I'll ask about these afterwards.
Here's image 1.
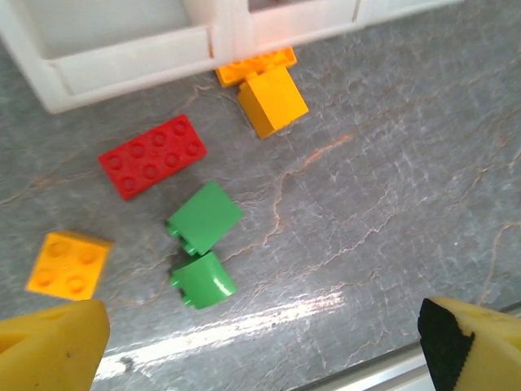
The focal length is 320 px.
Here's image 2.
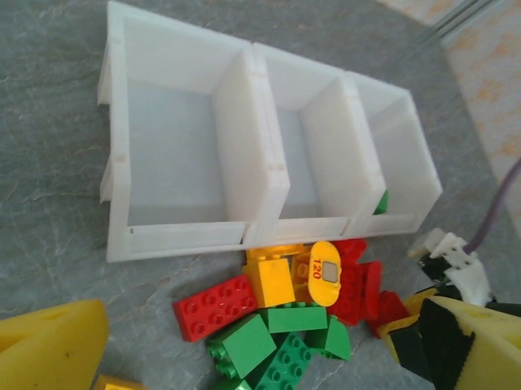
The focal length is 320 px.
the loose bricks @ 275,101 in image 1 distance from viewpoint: 226 millimeters
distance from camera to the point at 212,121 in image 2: 336 millimeters
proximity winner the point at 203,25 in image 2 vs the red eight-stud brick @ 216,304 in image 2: the red eight-stud brick @ 216,304 in image 2
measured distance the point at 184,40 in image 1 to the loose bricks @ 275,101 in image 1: 72 millimeters
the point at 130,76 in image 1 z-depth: 193 millimeters
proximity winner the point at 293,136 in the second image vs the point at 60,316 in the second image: the point at 60,316 in the second image
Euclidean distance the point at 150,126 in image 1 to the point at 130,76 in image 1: 43 millimeters
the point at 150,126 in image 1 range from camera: 229 millimeters
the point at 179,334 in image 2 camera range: 255 millimeters
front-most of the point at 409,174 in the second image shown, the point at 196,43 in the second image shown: the point at 196,43 in the second image shown
